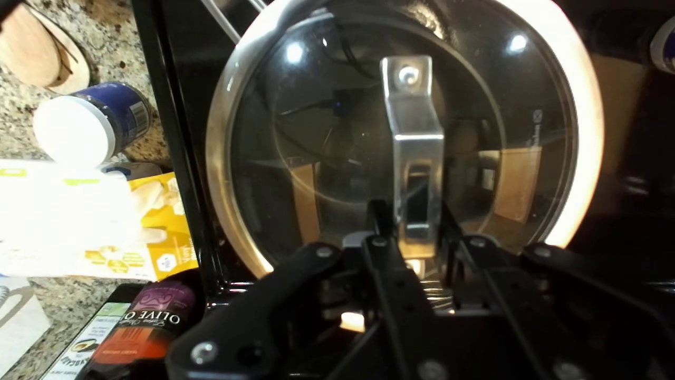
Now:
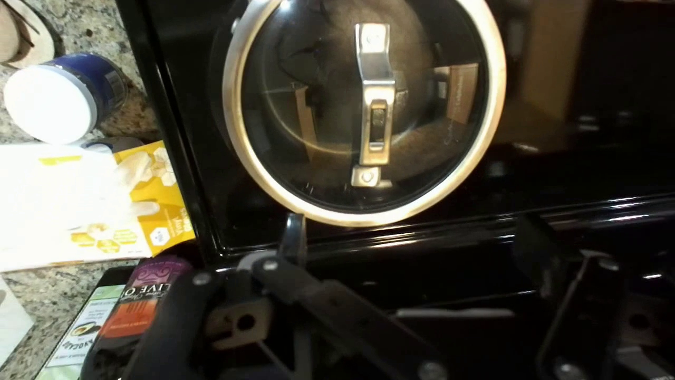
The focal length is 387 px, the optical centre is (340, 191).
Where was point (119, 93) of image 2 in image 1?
[142, 123]
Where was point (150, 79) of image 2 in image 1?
[167, 116]
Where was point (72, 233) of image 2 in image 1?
[86, 250]
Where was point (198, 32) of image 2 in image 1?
[216, 75]
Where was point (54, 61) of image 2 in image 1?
[84, 91]
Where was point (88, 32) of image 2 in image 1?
[122, 64]
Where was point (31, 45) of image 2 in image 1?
[70, 73]
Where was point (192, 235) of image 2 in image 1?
[196, 265]
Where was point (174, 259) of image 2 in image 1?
[178, 287]
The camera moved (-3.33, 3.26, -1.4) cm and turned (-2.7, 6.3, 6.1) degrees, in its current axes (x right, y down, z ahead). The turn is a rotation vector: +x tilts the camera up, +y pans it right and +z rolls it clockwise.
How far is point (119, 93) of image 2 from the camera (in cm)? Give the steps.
Same point in image 1: (142, 123)
Lens distortion: small
With the camera's turn undone = (142, 123) rotated by (2.7, -6.3, -6.1) degrees = (75, 124)
Parallax in x = 75 - 119 = -44 px
Pixels from centre = 75 - 340 = -265 px
Depth = (focal length * move right - pixels from centre * move ahead) / parallax = (387 * (-3.33) - (-265) * (-1.4)) / (-44) = (-1288.71 - 371) / (-44) = -1659.71 / (-44) = 37.7 cm
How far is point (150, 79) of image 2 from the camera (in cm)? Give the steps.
Same point in image 1: (167, 116)
Lens distortion: small
With the camera's turn undone = (167, 116) rotated by (2.7, -6.3, -6.1) degrees = (102, 114)
Parallax in x = 102 - 150 = -48 px
Pixels from centre = 102 - 340 = -238 px
Depth = (focal length * move right - pixels from centre * move ahead) / parallax = (387 * (-3.33) - (-238) * (-1.4)) / (-48) = (-1288.71 - 333.2) / (-48) = -1621.91 / (-48) = 33.8 cm
